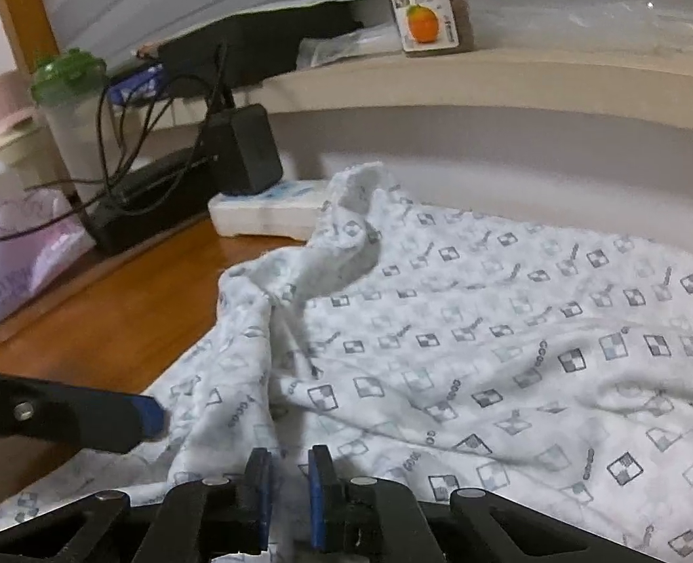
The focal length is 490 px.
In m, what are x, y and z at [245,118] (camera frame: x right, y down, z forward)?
(-0.074, -0.126, 0.355)

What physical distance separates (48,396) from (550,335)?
0.176 meters

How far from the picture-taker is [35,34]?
78.1 centimetres

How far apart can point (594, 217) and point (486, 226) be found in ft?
0.232

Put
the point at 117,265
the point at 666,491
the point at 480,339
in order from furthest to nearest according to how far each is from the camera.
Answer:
the point at 117,265 → the point at 480,339 → the point at 666,491

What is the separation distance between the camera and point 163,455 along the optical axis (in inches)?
6.76

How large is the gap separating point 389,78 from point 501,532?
26.9 centimetres

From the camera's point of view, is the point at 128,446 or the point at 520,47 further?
the point at 520,47

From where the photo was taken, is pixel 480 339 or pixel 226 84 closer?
pixel 480 339

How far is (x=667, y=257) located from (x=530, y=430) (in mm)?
140

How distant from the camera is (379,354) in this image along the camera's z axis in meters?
0.212

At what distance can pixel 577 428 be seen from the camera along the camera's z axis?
0.146 metres

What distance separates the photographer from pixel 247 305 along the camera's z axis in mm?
234

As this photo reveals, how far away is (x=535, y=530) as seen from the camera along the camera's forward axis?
7.3 cm

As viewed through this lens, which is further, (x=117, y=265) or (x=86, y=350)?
(x=117, y=265)

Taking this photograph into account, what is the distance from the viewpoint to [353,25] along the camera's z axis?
0.393 meters

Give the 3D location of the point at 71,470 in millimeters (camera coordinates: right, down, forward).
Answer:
(-116, 78, 172)

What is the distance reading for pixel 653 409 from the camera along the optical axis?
14.3cm

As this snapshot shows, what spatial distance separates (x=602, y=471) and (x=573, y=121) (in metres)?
0.204

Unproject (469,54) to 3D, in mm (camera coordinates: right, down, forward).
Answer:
(74, -136, 263)

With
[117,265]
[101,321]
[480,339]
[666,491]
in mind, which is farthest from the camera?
[117,265]

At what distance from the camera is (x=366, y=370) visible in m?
0.192

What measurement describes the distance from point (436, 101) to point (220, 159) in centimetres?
18.0
